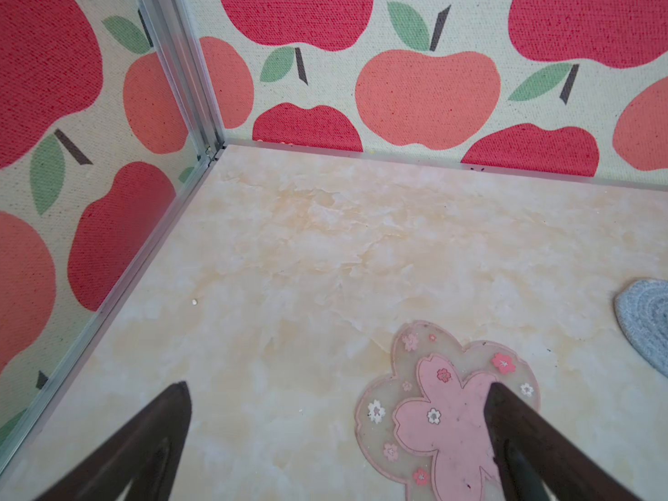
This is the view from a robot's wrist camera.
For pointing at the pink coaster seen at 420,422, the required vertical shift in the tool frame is down.
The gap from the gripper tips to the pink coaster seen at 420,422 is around 18 cm.
